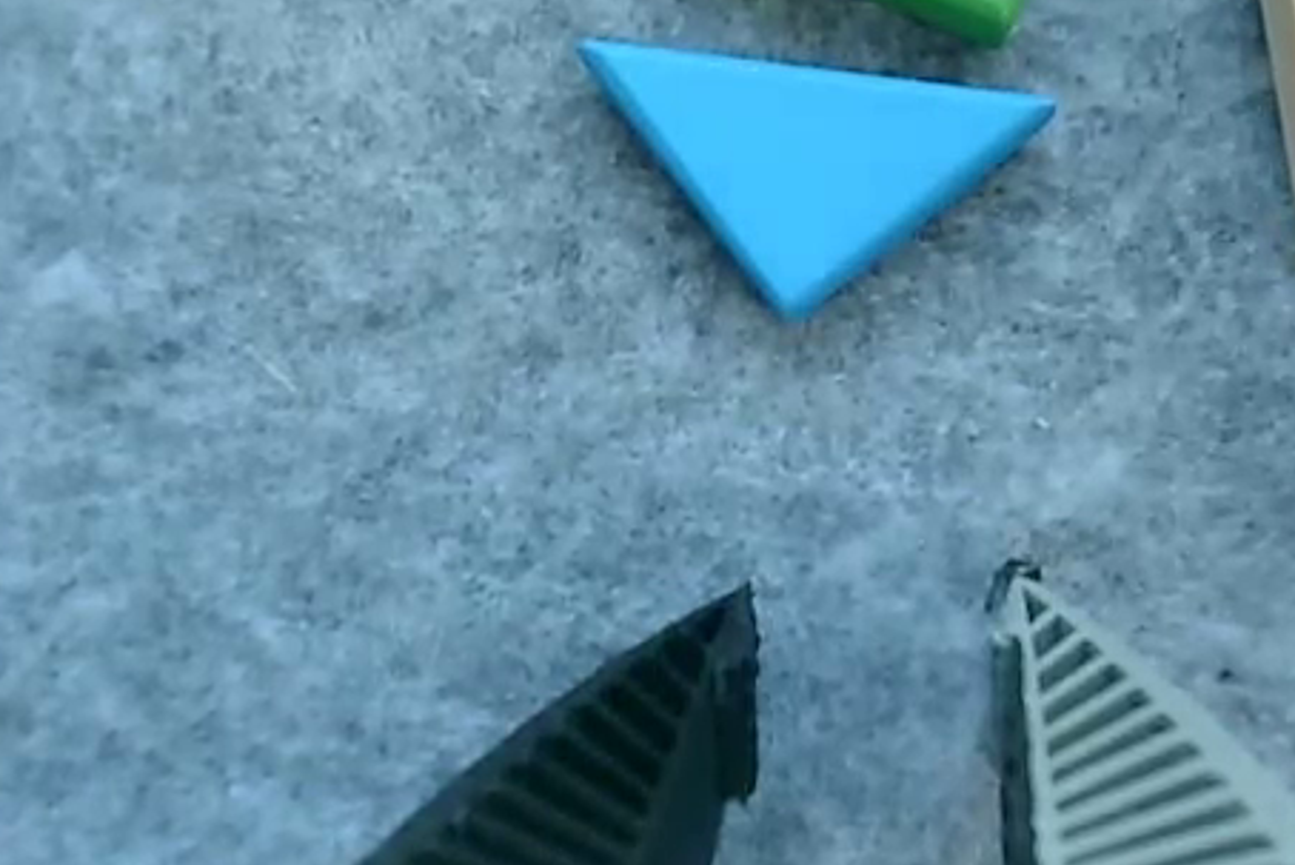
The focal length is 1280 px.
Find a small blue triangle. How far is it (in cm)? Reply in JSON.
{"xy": [814, 167], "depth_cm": 12.2}
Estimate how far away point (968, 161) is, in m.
0.122
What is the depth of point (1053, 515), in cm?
12.8
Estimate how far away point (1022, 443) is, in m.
0.128
